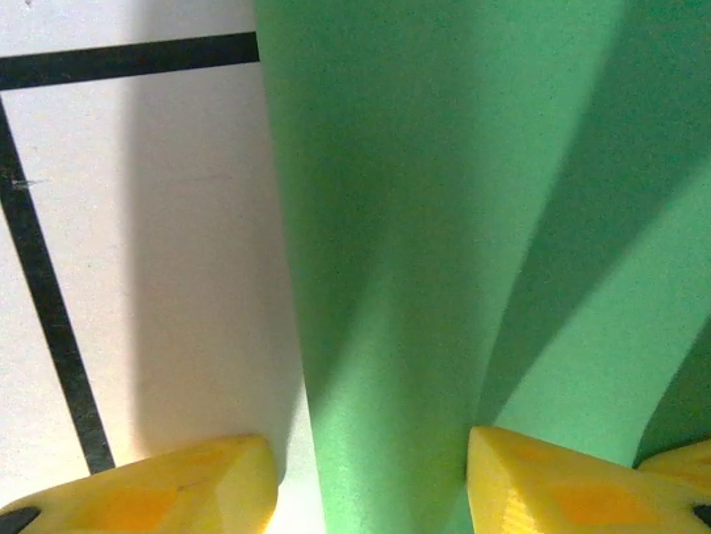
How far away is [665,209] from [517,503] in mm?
60

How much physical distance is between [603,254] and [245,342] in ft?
0.21

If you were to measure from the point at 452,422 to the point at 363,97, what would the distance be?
0.193 ft

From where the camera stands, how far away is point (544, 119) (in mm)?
83

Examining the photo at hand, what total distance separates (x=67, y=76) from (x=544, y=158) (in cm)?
7.1

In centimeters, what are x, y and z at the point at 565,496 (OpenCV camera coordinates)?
(2.8, 3.1, 7.0)

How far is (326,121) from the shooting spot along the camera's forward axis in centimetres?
7.4

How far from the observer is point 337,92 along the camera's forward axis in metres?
0.07

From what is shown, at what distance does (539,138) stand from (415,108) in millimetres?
22

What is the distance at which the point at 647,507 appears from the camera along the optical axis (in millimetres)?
65

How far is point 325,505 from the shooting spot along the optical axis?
0.313 ft

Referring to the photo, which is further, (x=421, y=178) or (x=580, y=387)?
(x=580, y=387)

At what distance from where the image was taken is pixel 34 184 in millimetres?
70

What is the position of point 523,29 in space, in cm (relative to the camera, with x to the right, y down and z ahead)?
(2.5, -3.6, 7.7)

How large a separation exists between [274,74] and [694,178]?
7.7 centimetres

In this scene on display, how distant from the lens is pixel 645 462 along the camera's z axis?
11.1 centimetres

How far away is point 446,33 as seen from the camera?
74 mm

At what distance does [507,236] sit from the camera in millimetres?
87

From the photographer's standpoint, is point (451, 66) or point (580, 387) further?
point (580, 387)

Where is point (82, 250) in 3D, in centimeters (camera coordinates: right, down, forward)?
(-3.9, -0.2, 7.4)
